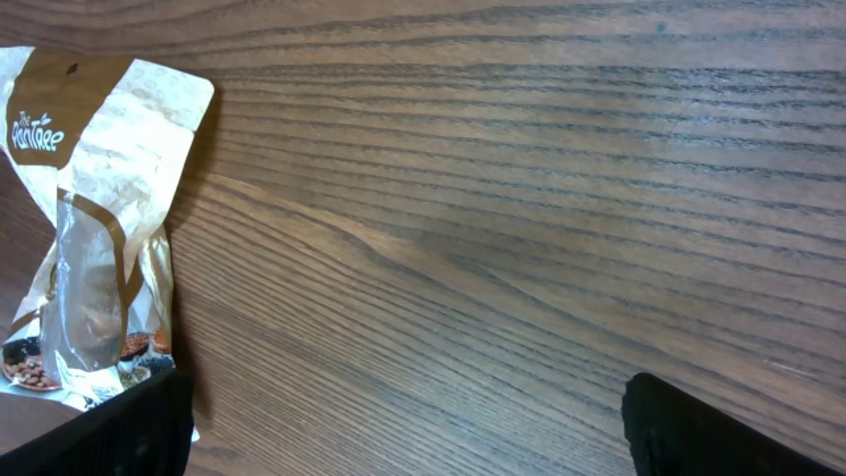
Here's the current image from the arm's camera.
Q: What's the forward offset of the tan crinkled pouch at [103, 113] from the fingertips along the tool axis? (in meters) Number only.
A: 0.136
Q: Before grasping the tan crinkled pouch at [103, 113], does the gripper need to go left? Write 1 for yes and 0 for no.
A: 1
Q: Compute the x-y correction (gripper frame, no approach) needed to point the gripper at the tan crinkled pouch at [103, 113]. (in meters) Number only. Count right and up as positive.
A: (-0.152, 0.040)
